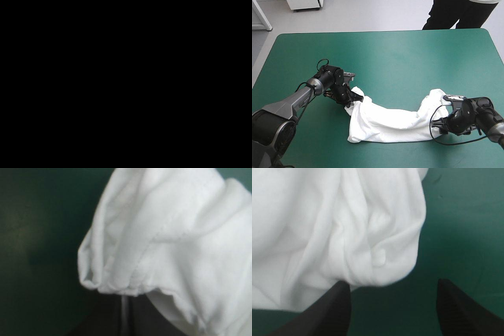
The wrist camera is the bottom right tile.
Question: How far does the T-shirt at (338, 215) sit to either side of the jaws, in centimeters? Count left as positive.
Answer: 2.8

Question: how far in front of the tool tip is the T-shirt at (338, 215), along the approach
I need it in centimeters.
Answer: 0.7

